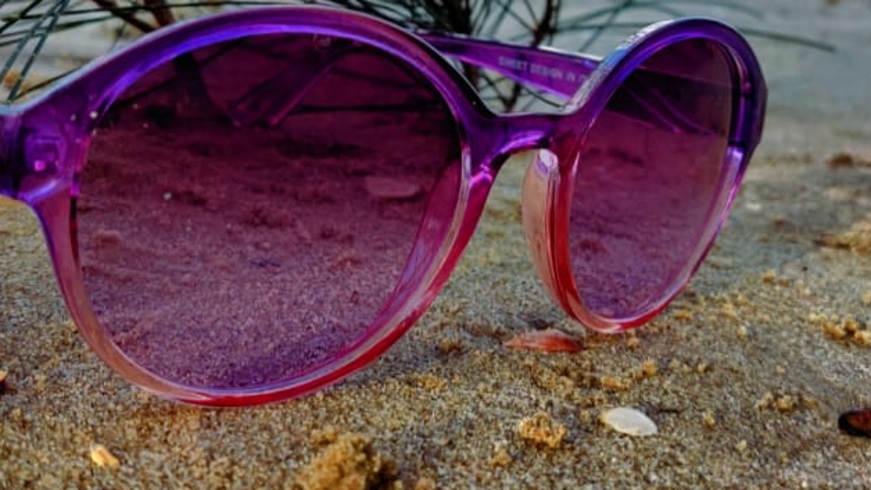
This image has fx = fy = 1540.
<question>How much is the width of the gradient tinted lens near (x=264, y=208) (centimeters)? Roughly is fine.</question>
<answer>6 cm</answer>
<question>how far the gradient tinted lens near (x=264, y=208) from the sunglasses frame near (x=483, y=133)
Report lengths in centimeters. Roughly is fine.</question>
<answer>4 cm</answer>
